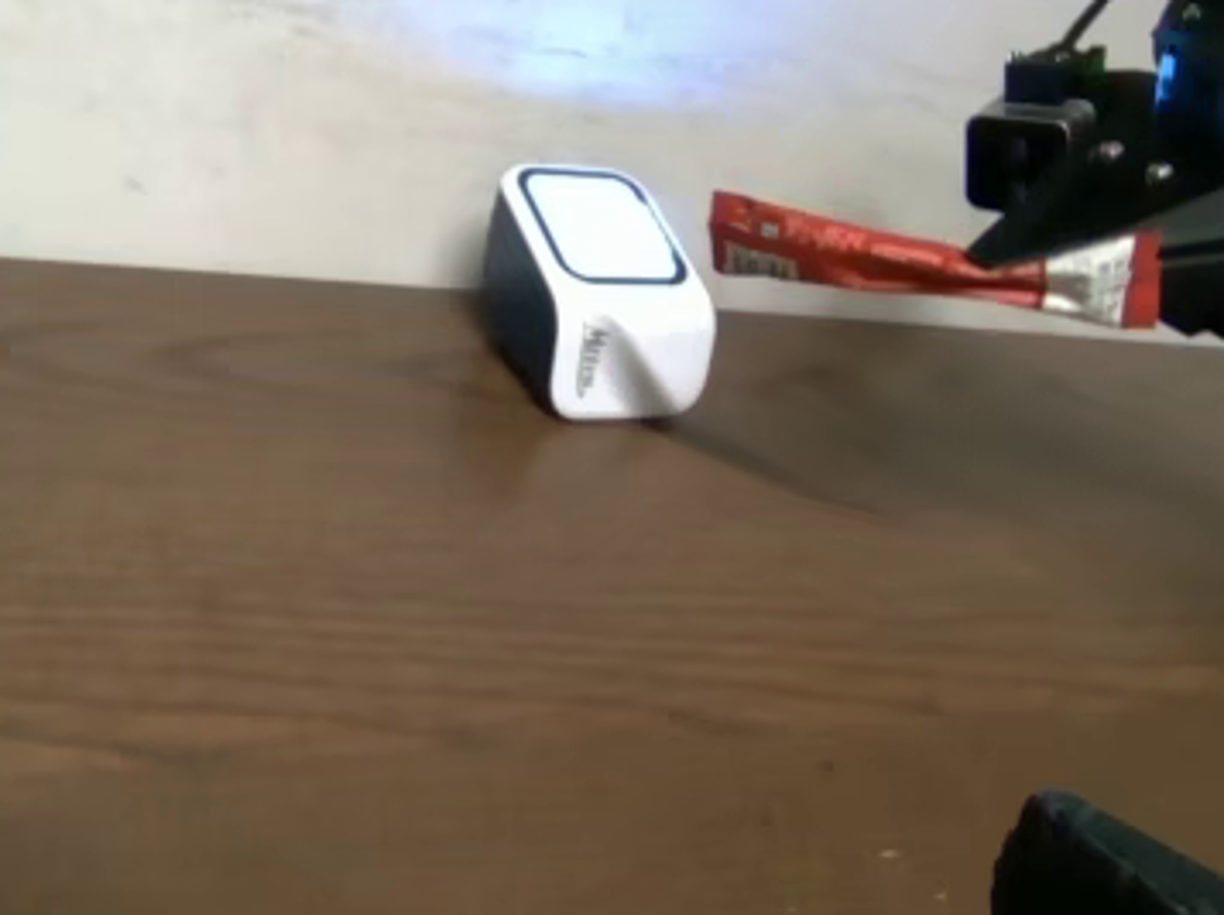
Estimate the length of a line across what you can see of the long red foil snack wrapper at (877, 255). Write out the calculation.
Actual size ~ 14.2 cm
Opposite edges: (715, 240), (1156, 283)
Size in the image = sqrt((1156 - 715)**2 + (283 - 240)**2) = 443 px
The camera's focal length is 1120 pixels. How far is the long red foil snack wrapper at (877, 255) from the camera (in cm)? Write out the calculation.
Distance from the camera = focal length * actual size / size in the image = 1120 * 14.2 / 443 = 35.9 cm
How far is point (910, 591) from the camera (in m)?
0.464
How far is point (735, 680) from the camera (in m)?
0.395
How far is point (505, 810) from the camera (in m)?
0.325
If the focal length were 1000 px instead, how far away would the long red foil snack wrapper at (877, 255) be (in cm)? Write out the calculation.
Distance from the camera = focal length * actual size / size in the image = 1000 * 14.2 / 443 = 32.1 cm
